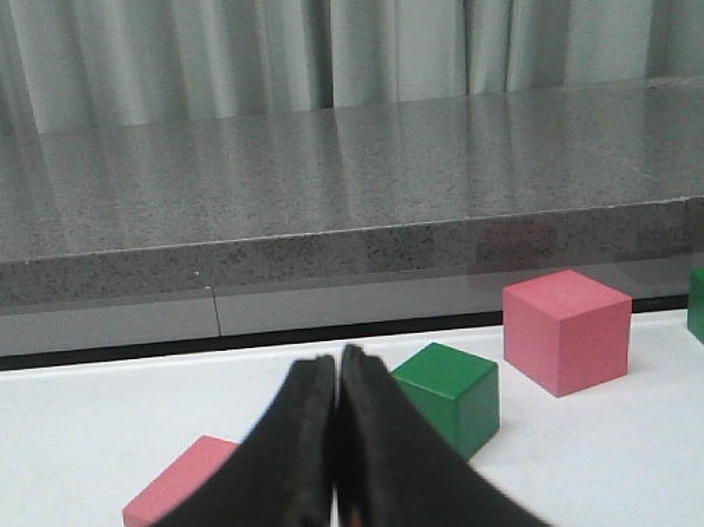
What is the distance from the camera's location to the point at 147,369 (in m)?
0.54

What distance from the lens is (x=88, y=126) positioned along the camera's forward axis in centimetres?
111.0

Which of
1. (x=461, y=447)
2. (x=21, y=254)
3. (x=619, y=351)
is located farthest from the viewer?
(x=21, y=254)

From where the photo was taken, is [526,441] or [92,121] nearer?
[526,441]

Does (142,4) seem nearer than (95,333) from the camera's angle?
No

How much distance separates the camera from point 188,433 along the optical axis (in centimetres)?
46.2

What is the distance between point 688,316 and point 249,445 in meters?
0.52

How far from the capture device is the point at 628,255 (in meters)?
0.55

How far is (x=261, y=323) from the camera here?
1.854 feet

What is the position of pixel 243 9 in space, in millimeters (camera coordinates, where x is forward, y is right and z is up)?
(1040, -166, 390)

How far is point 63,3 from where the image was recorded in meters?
1.05

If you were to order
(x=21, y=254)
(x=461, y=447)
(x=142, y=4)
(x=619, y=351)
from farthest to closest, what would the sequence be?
(x=142, y=4)
(x=21, y=254)
(x=619, y=351)
(x=461, y=447)

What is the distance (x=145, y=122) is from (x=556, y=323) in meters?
0.83

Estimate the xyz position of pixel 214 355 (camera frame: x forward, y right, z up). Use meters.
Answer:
(0.555, -0.112, -0.075)

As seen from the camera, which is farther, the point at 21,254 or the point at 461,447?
the point at 21,254

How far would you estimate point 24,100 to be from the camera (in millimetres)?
1096

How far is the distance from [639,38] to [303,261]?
0.80 m

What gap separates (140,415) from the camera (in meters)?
0.48

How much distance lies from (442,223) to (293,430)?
1.473 ft

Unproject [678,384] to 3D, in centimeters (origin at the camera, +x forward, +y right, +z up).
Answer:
(47.0, 21.8, -8.1)

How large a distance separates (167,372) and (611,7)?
2.980ft

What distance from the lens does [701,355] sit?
0.50 metres

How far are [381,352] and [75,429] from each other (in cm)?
22.7
